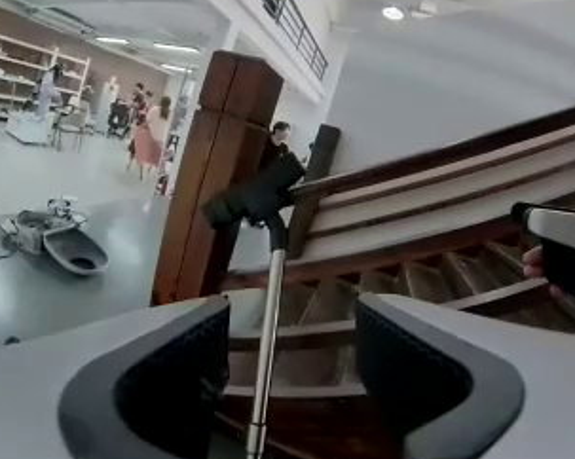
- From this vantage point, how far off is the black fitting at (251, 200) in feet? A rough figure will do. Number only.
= 2
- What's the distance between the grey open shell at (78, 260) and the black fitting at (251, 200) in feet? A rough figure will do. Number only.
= 5
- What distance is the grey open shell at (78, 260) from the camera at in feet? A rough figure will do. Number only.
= 5
